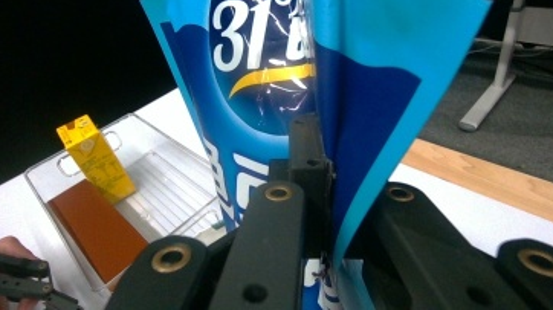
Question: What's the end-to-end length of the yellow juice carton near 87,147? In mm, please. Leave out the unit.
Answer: 120

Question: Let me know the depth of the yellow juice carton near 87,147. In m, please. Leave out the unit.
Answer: 0.403

